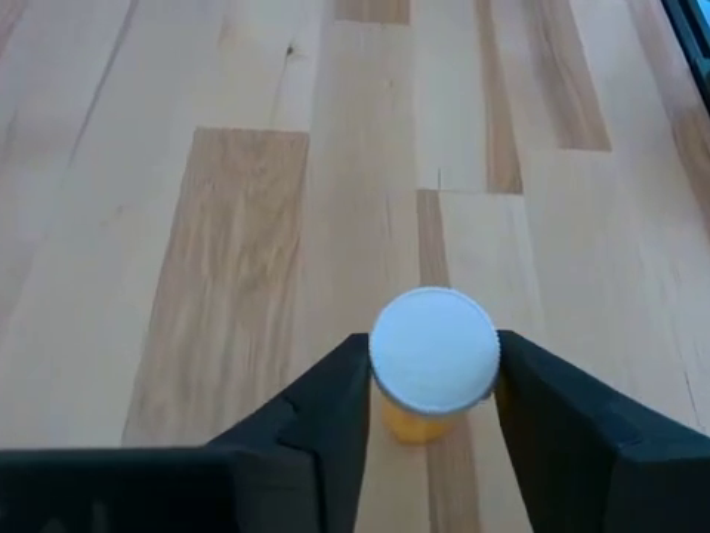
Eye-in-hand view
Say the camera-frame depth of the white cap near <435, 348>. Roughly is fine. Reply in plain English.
I'd estimate 9 cm.
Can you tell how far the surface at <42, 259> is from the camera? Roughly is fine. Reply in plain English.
17 cm, roughly.
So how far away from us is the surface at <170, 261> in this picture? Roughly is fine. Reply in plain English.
Around 17 cm.
